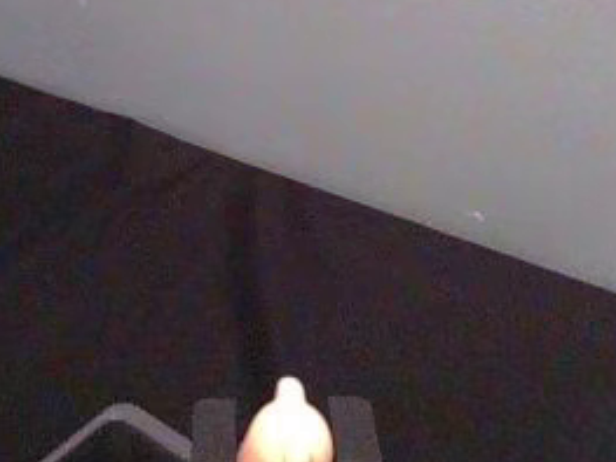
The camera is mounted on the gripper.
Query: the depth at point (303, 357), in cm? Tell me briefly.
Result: Point (303, 357) is at a depth of 42 cm.
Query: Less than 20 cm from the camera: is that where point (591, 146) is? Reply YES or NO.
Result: NO
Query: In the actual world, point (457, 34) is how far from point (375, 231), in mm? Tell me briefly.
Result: A string stretched from point (457, 34) to point (375, 231) would measure 114 mm.
